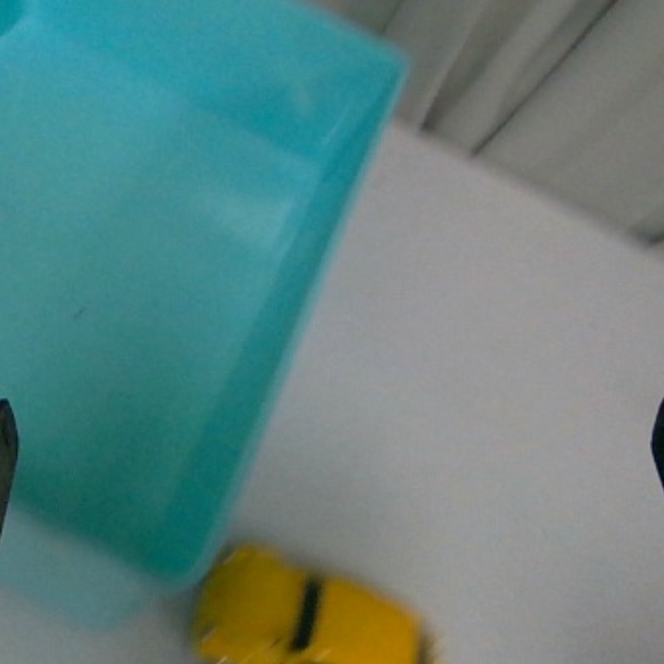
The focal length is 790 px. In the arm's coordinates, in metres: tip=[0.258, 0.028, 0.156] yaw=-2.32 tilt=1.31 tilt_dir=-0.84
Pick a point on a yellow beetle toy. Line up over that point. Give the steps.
Yellow beetle toy: at (316, 649)
Going straight down, the gripper lands: below the picture
Gap right in the picture ≈ 0.092 m
Gap up in the picture ≈ 0.035 m
Picture right, in the arm's axes = (cos(yaw), sin(yaw)) = (cos(-2.32), sin(-2.32)) = (-0.681, -0.732)
Picture up, in the arm's axes = (-sin(yaw), cos(yaw)) = (0.732, -0.681)
Move = gap right × picture right + gap up × picture up = 0.092 × (-0.681, -0.732) + 0.035 × (0.732, -0.681) = (-0.037, -0.091) m
New position = tip + move = (0.258, 0.028) + (-0.037, -0.091) = (0.221, -0.063) m
Distance to move = √((-0.037)² + (-0.091)²) = 0.098 m
Lined up before the move (within 0.02 m)? 0.098 ≥ 0.02, so no
